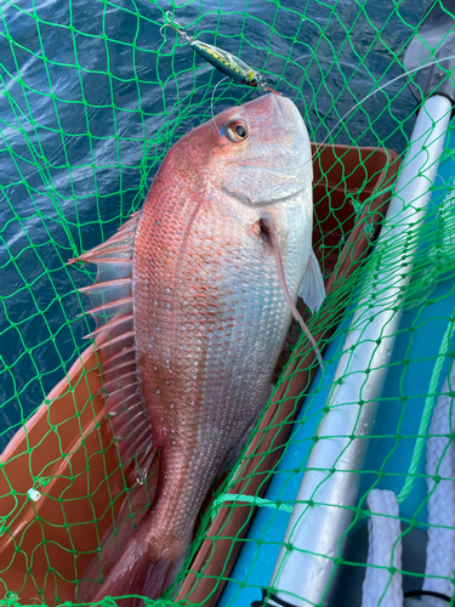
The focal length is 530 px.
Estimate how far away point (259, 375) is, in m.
0.429
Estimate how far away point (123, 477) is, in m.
0.449
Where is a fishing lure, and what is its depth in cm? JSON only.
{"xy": [221, 58], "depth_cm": 51.2}
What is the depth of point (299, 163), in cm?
41.5
